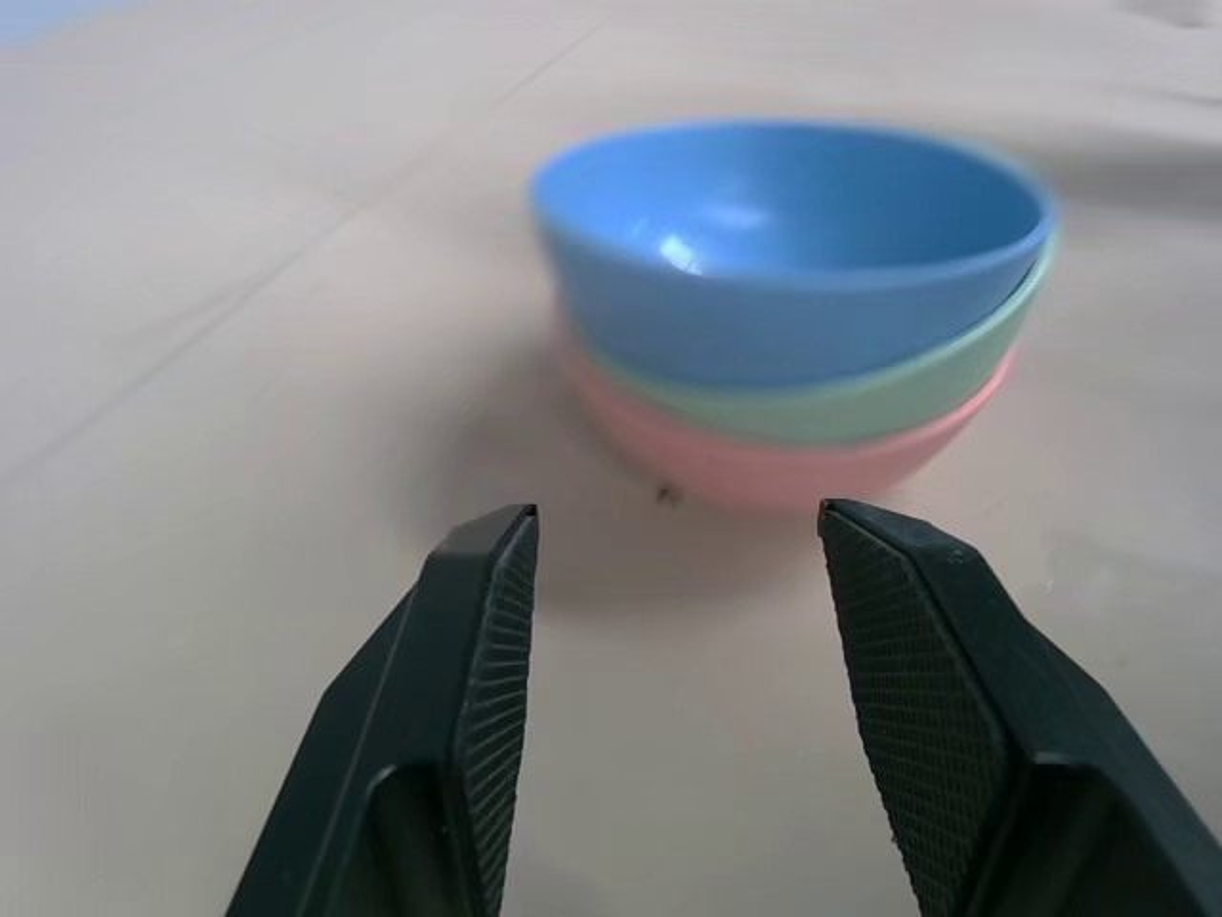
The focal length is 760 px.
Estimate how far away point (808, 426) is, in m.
0.17
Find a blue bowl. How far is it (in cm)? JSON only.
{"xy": [745, 253], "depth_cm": 25.4}
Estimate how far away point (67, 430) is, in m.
0.27
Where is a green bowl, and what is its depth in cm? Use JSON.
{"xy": [892, 400], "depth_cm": 17.3}
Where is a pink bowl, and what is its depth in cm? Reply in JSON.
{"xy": [736, 472], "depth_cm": 18.6}
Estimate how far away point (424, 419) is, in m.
0.26
